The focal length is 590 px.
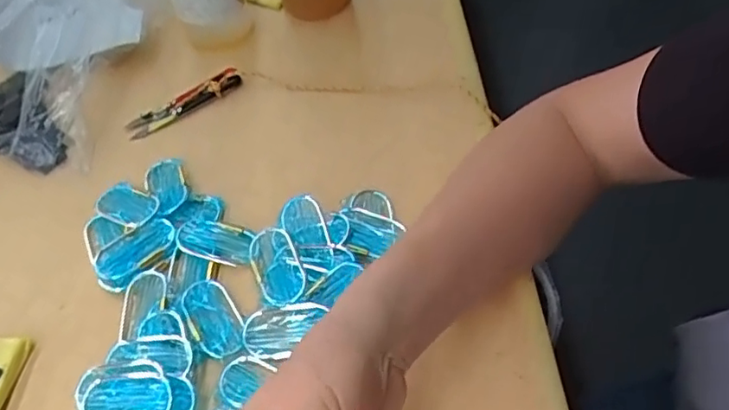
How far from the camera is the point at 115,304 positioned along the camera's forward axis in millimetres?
407

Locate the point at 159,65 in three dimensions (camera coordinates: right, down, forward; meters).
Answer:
(-0.201, -0.137, 0.588)

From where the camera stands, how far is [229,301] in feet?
1.31

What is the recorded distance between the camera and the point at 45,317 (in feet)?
1.34

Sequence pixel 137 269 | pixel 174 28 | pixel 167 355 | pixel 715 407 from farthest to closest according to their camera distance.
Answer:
pixel 174 28, pixel 137 269, pixel 167 355, pixel 715 407

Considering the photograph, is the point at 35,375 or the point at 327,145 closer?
the point at 35,375

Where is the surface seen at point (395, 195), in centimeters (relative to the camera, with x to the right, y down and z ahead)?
(3.3, -1.0, 61.6)

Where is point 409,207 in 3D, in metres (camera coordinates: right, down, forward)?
(0.048, 0.002, 0.626)

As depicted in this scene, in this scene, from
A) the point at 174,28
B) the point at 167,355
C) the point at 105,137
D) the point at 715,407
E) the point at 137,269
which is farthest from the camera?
the point at 174,28

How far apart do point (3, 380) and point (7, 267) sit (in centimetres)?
9.0

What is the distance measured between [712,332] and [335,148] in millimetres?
364

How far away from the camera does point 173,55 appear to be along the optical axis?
1.900 feet

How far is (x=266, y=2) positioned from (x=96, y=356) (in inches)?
14.46

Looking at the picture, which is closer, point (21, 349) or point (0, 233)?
point (21, 349)

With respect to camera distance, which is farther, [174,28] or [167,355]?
[174,28]

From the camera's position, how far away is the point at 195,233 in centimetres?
42.7

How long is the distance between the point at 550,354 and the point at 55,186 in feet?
1.29

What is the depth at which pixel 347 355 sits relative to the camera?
0.27 m

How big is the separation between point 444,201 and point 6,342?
0.29 metres

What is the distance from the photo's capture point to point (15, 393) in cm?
38.2

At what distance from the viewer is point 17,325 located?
409 millimetres

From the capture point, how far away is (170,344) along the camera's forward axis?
0.38m

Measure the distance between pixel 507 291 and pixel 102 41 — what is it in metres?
0.41
